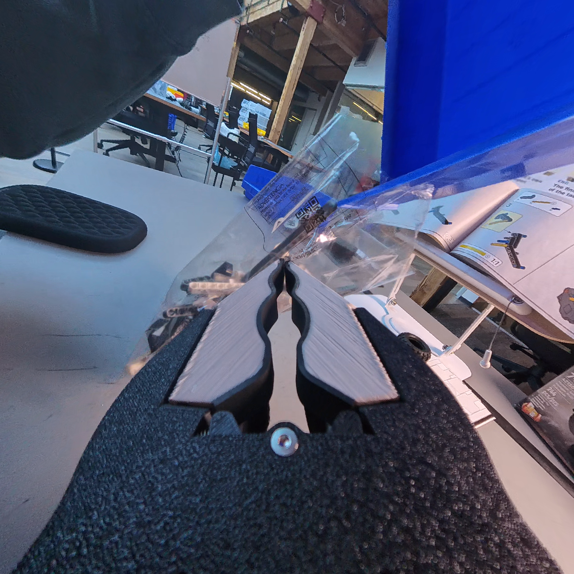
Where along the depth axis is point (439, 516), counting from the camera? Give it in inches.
Around 1.6in
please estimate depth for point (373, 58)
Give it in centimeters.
Around 491.5cm
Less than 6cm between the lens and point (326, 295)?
No
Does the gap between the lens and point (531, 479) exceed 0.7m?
No
